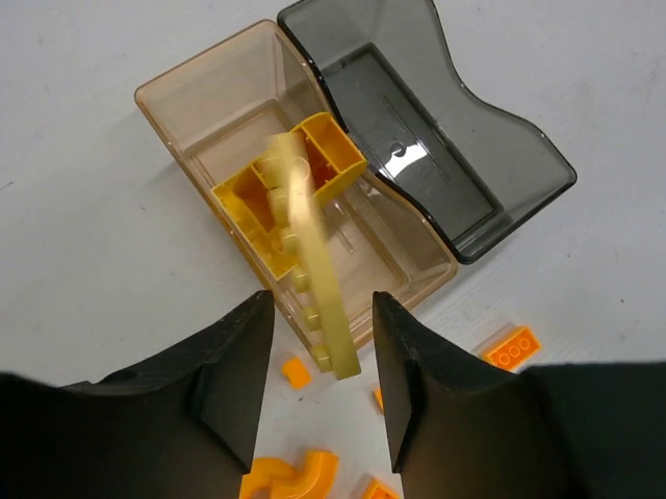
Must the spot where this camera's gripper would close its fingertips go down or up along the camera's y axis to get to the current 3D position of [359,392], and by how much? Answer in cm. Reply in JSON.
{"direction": "down", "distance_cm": 6.4}

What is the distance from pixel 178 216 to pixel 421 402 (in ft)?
0.703

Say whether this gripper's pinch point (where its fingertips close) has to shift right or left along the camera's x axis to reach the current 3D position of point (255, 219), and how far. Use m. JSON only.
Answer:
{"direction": "left", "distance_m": 0.036}

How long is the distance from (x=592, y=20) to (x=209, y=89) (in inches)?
11.28

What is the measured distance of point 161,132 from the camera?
7.41 inches

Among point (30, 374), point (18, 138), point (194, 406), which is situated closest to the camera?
point (194, 406)

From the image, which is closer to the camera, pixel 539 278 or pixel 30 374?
pixel 30 374

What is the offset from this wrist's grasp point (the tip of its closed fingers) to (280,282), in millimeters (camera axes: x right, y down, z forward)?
(-26, -1, 84)

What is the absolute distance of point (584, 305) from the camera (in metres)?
0.260

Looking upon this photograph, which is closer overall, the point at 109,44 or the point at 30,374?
the point at 30,374

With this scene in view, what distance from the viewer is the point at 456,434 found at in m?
0.053

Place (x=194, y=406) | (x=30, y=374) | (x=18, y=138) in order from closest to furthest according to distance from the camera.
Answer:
(x=194, y=406), (x=30, y=374), (x=18, y=138)

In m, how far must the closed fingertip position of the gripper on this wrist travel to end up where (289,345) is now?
0.098

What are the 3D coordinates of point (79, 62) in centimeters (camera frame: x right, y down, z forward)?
(-16.4, -12.3, 25.8)

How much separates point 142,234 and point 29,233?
0.064 metres

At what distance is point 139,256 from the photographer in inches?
9.44

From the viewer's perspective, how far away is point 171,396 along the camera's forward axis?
2.49 inches

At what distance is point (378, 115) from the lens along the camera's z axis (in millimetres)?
271

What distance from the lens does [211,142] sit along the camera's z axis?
256mm

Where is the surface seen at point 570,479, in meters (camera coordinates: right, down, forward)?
(0.019, 0.018, 0.032)

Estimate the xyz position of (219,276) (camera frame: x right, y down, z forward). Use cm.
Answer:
(-7.0, 1.2, 24.2)

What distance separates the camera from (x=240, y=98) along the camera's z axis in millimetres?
246

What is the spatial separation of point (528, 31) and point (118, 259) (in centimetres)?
32.1

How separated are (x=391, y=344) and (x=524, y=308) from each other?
0.187 meters

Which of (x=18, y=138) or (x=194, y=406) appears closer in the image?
(x=194, y=406)

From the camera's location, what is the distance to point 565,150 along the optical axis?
0.279 m

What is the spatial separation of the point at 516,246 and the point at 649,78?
17.2cm
